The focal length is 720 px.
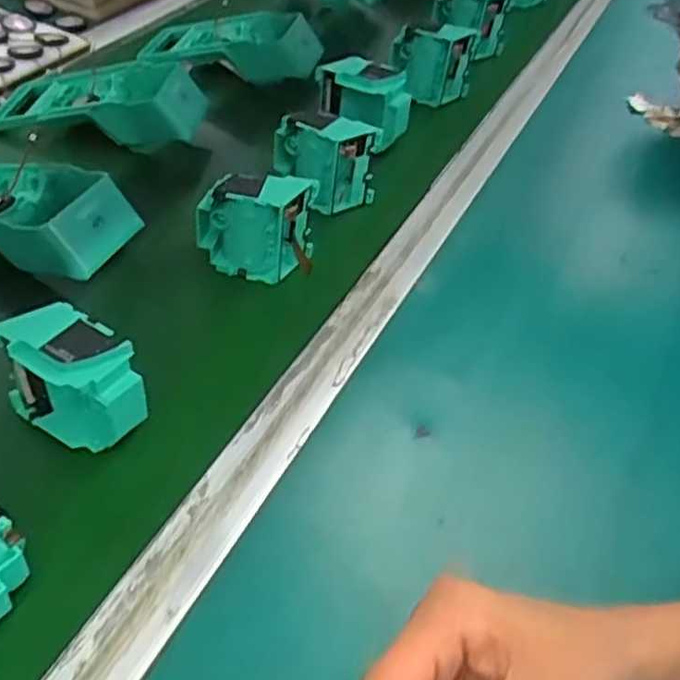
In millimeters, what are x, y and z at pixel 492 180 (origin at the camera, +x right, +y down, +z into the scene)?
(148, -155, 698)

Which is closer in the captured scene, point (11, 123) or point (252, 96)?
point (11, 123)

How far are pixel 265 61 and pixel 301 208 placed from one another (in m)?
0.284

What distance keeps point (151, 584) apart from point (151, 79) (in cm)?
49.0

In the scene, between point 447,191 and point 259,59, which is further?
point 259,59

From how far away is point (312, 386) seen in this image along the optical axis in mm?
466

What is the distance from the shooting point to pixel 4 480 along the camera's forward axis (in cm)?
40.3

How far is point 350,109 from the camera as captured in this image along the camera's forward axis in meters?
0.666

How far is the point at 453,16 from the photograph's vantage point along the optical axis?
0.826 metres

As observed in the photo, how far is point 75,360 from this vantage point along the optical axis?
378 mm

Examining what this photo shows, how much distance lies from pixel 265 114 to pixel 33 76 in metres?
0.226

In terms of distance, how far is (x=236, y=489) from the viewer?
16.19 inches

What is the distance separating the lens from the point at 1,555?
0.339 meters

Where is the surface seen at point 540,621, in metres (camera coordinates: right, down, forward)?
(0.072, 0.101, 0.263)

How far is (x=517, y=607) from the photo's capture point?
0.265 m

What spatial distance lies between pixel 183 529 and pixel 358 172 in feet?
1.086

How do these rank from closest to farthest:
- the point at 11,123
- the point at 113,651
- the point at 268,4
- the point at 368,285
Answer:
1. the point at 113,651
2. the point at 368,285
3. the point at 11,123
4. the point at 268,4

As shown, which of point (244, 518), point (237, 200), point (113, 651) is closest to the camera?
point (113, 651)

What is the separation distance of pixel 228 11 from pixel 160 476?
563 millimetres

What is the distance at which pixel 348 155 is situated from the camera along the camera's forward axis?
1.871ft

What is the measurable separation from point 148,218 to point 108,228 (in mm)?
60

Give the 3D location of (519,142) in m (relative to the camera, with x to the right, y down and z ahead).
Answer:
(0.181, -0.199, 0.726)

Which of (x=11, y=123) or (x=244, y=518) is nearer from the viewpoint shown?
(x=244, y=518)
